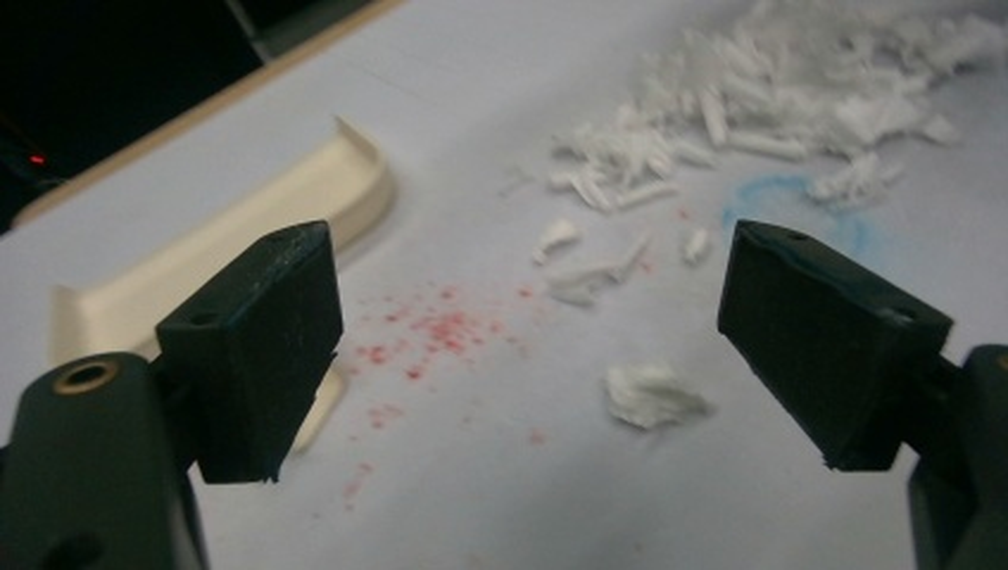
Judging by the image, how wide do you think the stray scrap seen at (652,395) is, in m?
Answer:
0.026 metres
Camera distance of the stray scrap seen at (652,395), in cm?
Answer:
15.7 centimetres
